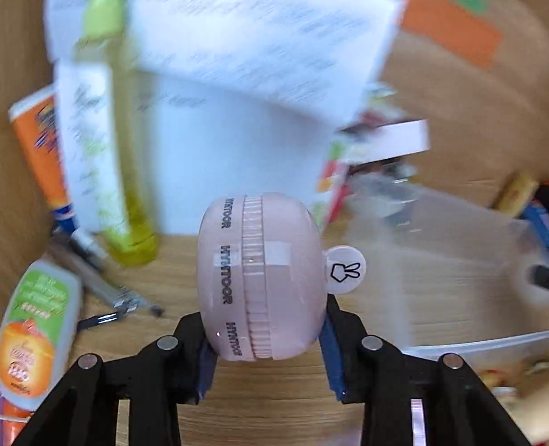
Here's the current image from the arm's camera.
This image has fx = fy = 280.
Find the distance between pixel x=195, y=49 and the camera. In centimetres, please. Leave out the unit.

11.7

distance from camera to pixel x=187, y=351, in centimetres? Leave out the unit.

7.6

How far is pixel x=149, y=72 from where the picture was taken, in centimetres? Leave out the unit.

14.7

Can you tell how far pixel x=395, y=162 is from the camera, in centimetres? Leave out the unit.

28.4

